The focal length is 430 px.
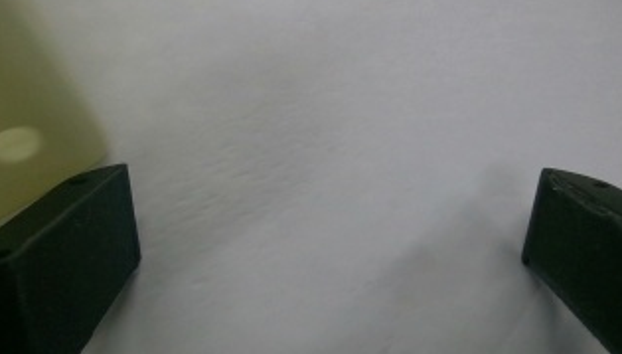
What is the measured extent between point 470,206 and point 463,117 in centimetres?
2.6

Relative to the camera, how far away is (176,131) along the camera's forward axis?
4.46 inches

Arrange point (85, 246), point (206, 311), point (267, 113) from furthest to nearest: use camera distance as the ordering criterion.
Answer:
point (267, 113), point (206, 311), point (85, 246)

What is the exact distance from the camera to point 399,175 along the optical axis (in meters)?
0.109

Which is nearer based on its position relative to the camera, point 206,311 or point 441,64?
point 206,311

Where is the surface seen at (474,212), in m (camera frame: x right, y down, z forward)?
(0.040, 0.009, 0.105)

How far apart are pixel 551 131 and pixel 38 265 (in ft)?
0.400

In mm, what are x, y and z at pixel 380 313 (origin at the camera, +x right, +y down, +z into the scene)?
(15, 30, 93)

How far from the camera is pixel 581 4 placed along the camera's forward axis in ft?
0.460

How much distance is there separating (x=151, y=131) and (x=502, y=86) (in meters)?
0.098

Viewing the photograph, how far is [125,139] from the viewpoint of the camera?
11.2 cm

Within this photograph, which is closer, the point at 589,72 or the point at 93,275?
the point at 93,275

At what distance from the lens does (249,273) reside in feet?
0.317

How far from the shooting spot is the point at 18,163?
0.089 meters

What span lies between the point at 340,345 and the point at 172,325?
36mm

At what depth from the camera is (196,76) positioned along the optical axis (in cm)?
12.1

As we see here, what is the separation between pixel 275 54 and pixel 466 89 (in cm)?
5.5

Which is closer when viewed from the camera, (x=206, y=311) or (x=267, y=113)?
(x=206, y=311)

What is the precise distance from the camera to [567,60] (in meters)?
0.129

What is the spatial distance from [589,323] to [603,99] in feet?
0.256

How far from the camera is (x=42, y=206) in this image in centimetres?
7.1

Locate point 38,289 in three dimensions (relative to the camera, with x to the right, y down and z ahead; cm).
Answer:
(-4.0, 1.6, 6.1)

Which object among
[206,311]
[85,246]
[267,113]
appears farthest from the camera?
[267,113]
